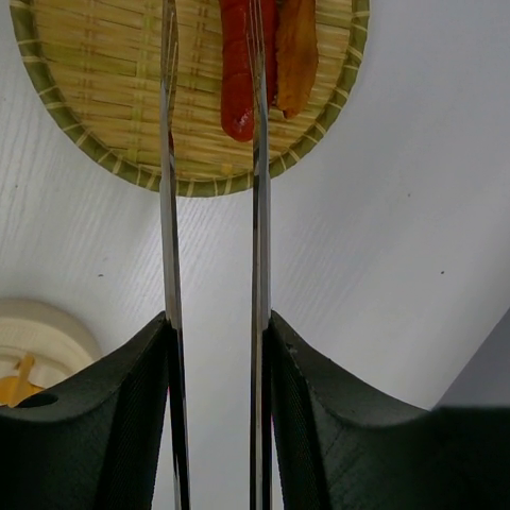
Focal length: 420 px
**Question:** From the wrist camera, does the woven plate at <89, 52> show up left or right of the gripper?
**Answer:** left

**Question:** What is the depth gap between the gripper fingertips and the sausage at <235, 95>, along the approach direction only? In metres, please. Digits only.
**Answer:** 0.120

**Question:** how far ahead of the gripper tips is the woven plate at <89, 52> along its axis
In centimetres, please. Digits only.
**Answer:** 13.3

